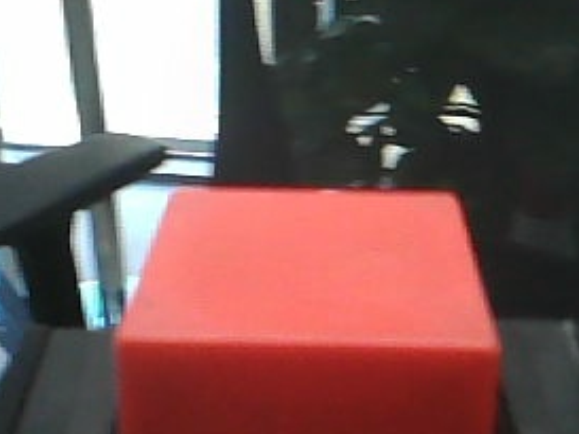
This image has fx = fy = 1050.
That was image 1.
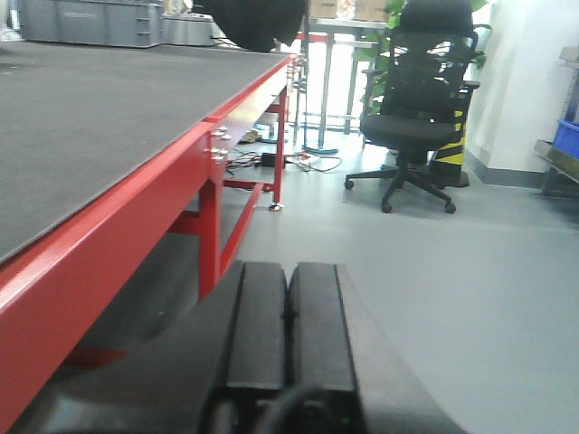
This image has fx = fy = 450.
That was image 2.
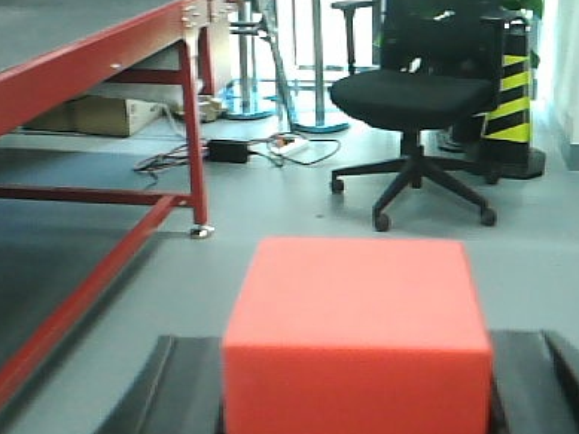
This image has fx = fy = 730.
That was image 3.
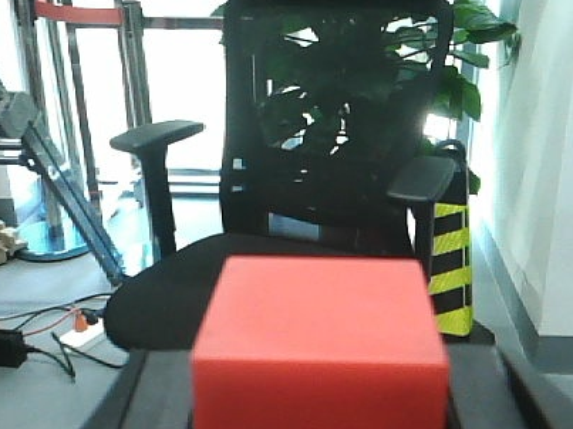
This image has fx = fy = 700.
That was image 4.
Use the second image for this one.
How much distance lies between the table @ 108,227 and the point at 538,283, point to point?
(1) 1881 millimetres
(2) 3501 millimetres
(1)
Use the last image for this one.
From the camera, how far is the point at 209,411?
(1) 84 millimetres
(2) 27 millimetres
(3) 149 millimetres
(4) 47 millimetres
(1)
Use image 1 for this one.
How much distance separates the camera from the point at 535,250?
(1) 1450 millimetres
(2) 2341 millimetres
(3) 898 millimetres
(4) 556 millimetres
(3)
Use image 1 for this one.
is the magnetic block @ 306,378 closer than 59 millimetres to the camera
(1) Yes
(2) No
(2)
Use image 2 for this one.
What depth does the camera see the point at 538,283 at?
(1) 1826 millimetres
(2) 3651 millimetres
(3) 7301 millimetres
(1)
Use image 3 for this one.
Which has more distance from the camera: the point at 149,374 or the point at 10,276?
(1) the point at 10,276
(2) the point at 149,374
(1)
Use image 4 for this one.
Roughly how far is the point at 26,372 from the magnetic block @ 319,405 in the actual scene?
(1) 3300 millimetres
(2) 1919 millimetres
(2)
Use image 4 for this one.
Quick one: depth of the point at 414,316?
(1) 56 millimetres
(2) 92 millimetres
(2)
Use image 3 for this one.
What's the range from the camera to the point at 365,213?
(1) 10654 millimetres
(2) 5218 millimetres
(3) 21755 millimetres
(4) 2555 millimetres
(4)
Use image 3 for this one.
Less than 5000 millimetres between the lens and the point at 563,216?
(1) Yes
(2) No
(1)
